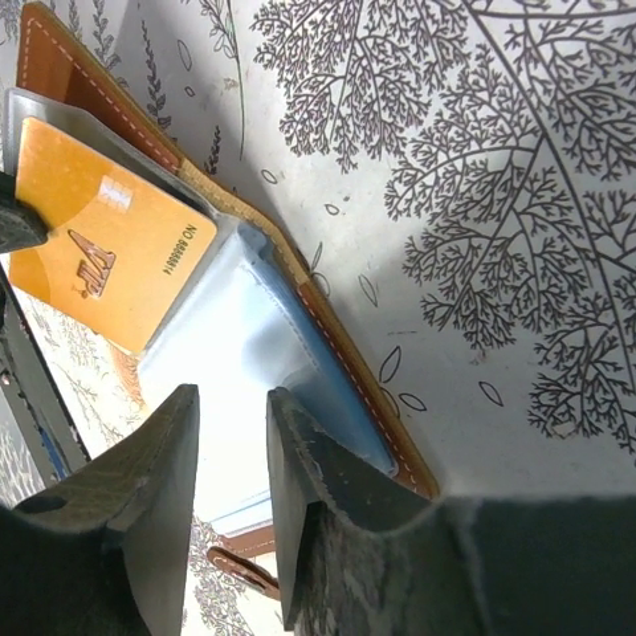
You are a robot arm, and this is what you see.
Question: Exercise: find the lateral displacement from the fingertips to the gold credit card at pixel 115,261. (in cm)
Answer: Close to 4 cm to the left.

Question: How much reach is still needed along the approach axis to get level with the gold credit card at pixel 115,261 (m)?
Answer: The gold credit card at pixel 115,261 is 0.04 m ahead.

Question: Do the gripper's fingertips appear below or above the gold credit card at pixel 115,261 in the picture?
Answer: The gripper's fingertips appear below the gold credit card at pixel 115,261 in the picture.

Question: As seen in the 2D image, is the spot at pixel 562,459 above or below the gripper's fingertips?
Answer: In the 2D image, the spot at pixel 562,459 is below the gripper's fingertips.

